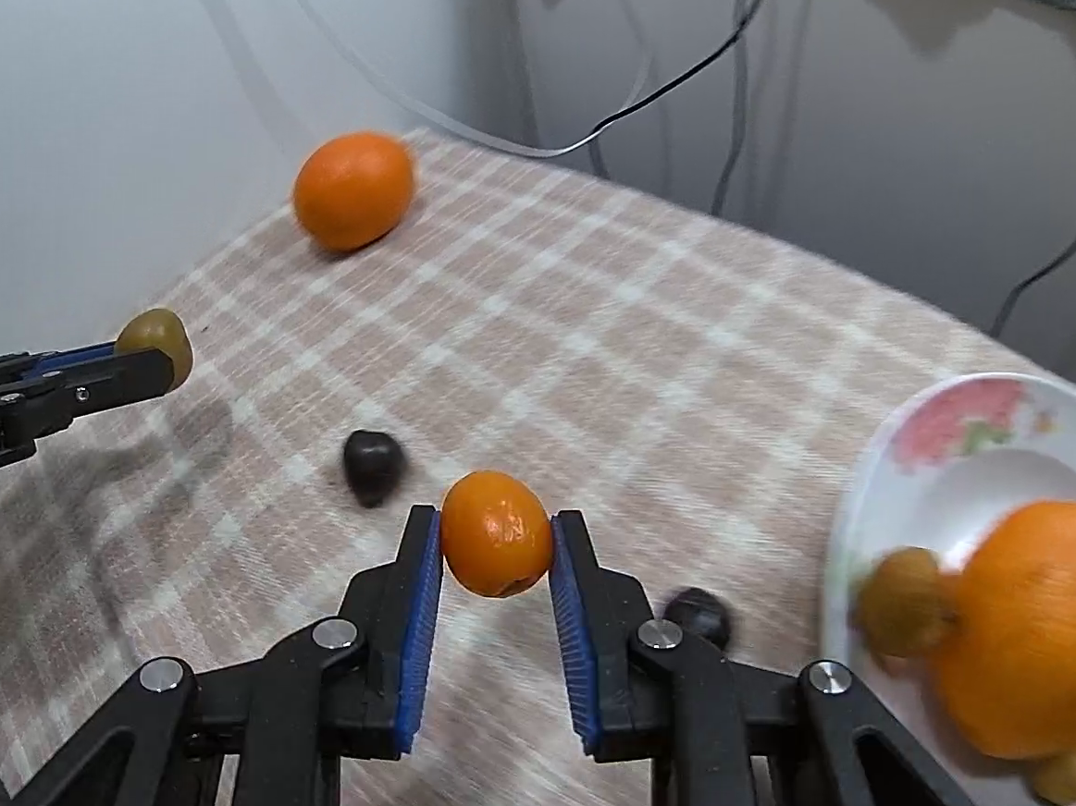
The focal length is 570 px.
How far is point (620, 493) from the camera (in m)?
0.187
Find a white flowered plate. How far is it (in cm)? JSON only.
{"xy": [923, 455], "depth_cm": 14.3}
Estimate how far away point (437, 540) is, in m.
0.110
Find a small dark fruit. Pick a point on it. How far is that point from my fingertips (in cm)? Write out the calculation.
Where the fingertips would meet: pixel (495, 540), depth ≈ 12.9 cm
Small dark fruit: pixel (373, 459), depth ≈ 19.6 cm
Ahead = object depth - fingertip depth = 19.6 - 12.9 = 6.7 cm
Right of the fingertips ≈ -4.2 cm
Down from the fingertips ≈ -1.0 cm
Straight-line distance = sqrt(ahead^2 + right^2 + down^2) = sqrt(6.7^2 + (-4.2)^2 + (-1.0)^2) = 8.0 cm
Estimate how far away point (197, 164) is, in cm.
32.5
